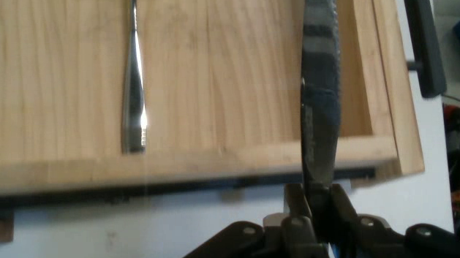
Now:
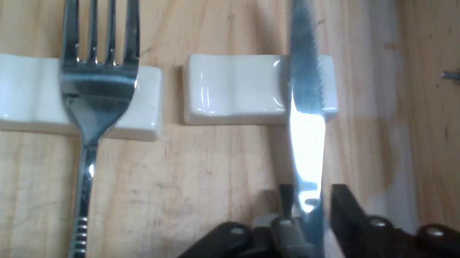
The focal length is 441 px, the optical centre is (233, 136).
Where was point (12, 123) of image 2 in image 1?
out of view
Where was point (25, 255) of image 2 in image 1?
[107, 39]
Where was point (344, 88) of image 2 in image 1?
out of view
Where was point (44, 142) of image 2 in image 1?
out of view
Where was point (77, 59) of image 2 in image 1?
out of view
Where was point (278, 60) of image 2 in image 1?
out of view
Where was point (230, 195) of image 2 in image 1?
[206, 9]
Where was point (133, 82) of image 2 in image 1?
out of view
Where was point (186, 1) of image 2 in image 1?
out of view
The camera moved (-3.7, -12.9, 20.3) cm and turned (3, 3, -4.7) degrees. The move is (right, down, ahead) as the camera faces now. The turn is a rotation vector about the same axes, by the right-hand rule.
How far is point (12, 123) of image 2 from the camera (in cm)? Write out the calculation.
Match in image 1: out of view, so can't triangulate
Depth: about 20.0 cm
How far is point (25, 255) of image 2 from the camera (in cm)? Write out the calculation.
Match in image 1: (107, 39)
Lens distortion: small
Corrected for the turn = (107, 39) rotated by (-3, -3, 4.7) degrees = (91, 51)
Shift in y = 51 - 255 = -204 px
Pixels from centre = 51 - 136 = -85 px
Depth = (focal length * move down - pixels from centre * move ahead) / shift = (441 * (-12.9) - (-85) * 20.3) / (-204) = (-5688.9 - (-1725.5)) / (-204) = -3963.4 / (-204) = 19.4 cm
